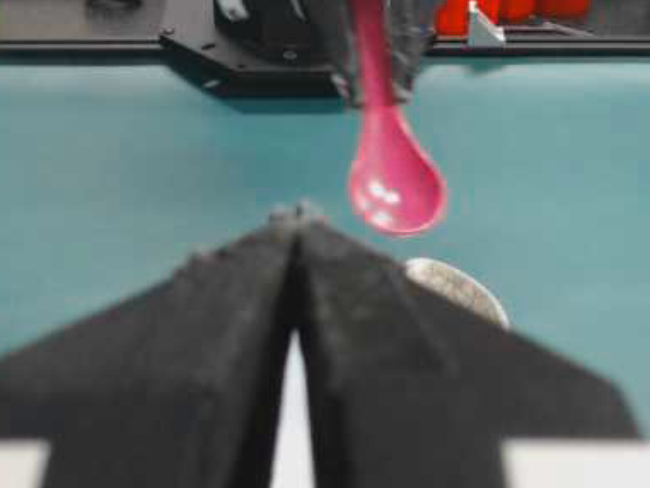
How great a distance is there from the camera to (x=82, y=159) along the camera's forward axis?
665 mm

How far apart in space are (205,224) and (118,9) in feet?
0.939

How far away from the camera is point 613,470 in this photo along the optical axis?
0.205ft

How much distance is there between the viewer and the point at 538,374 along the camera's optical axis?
0.073 m

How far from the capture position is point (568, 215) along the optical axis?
24.76 inches

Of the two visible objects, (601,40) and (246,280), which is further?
(601,40)

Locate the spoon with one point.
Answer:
[391, 168]

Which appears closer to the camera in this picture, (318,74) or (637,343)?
(637,343)

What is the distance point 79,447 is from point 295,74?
66.6cm

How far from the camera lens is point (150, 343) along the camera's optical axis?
77 mm

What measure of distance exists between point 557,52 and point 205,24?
0.252 m

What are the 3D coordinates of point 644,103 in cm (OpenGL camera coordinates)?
(21.4, 9.5, -73.3)

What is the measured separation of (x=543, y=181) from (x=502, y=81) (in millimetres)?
122

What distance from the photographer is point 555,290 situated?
0.577 m

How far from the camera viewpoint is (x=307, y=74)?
2.363 feet

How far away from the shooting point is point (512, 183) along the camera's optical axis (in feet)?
2.143

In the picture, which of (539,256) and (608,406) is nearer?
(608,406)

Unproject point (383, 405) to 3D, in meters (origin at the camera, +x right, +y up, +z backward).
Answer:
(0.004, -0.010, -0.067)
